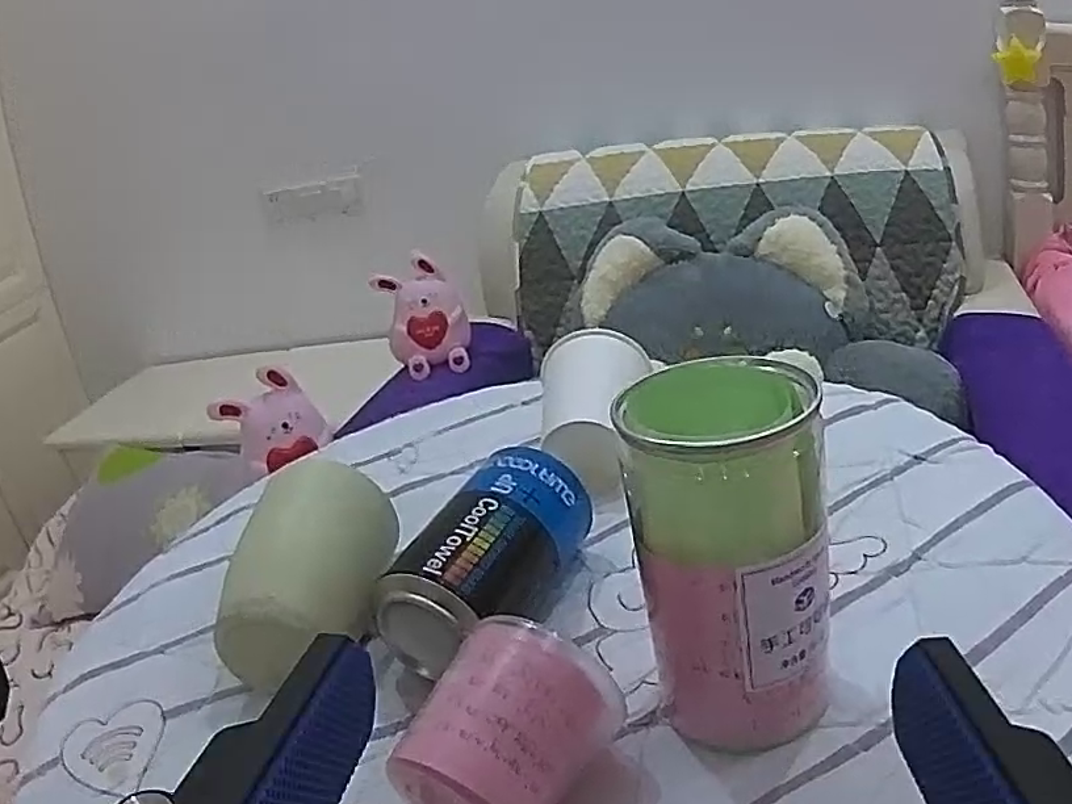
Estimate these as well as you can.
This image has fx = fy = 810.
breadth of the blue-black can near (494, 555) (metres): 0.06
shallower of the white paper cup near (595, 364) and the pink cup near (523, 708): pink cup
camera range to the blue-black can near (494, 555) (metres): 0.34
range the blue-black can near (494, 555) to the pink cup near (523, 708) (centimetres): 9
